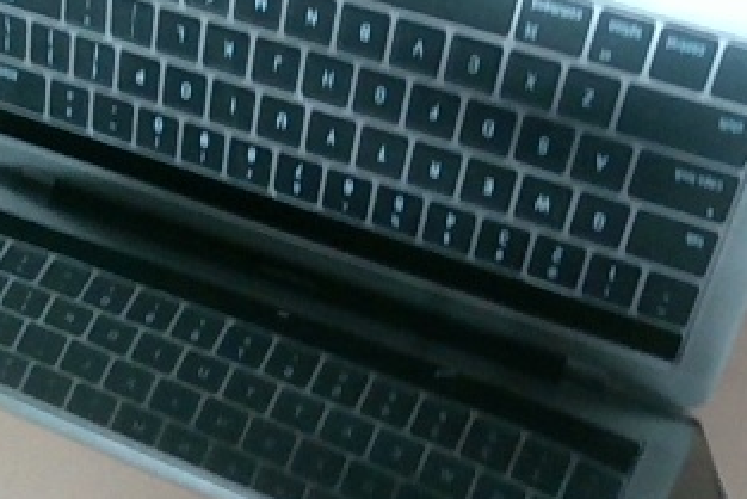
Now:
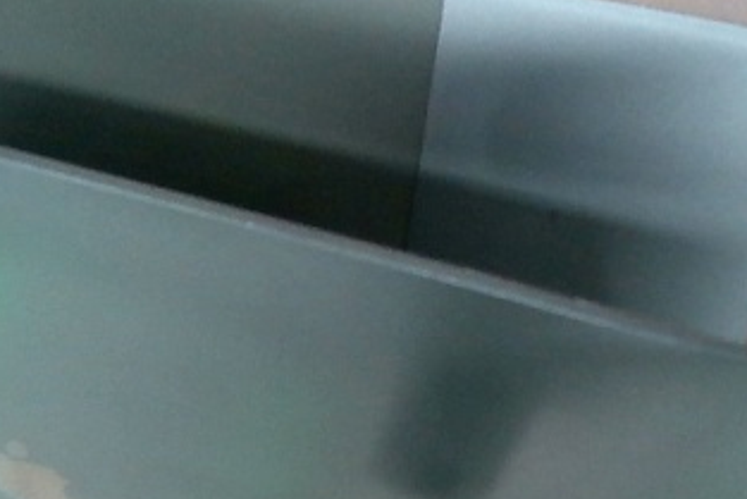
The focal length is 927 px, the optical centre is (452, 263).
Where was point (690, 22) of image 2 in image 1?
out of view
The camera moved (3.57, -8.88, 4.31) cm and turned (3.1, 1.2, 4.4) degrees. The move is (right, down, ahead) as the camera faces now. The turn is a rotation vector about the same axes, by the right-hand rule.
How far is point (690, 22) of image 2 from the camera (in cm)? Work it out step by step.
Same point in image 1: out of view, so can't triangulate
Depth ≈ 19.6 cm
